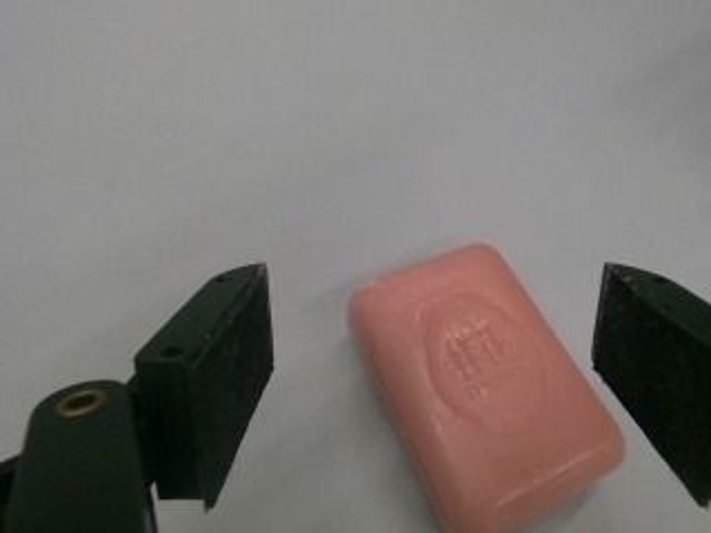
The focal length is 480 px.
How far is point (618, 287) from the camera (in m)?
0.093
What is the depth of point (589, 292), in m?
0.182
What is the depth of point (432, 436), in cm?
12.4
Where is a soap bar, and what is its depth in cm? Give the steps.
Pixel: (507, 427)
Edges: (397, 426), (562, 348)
Size in the image = √((562 - 397)² + (426 - 348)²) = 183 px
Physical size ≈ 5.2 cm
Depth = focal length · physical size / size in the image = 480 · 5.2 / 183 = 13.6 cm
